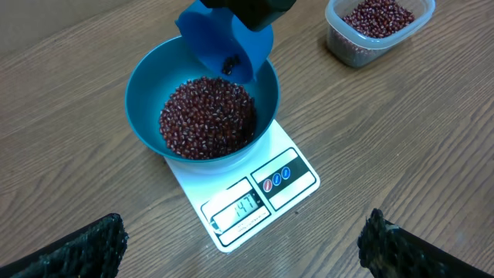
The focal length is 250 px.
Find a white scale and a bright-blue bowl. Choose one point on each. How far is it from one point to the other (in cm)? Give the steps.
White scale: pixel (244, 190), depth ≈ 31.0 cm
Bright-blue bowl: pixel (170, 66), depth ≈ 31.9 cm
Difference across the image ≈ 18.2 cm
Depth difference = 31.9 − 31.0 = 0.9 cm
Straight-line distance = √(difference across the image² + depth difference²) = √(18.2² + 0.9²) = 18.2 cm
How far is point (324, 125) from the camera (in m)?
0.371
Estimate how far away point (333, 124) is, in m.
0.371
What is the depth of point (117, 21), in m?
0.457
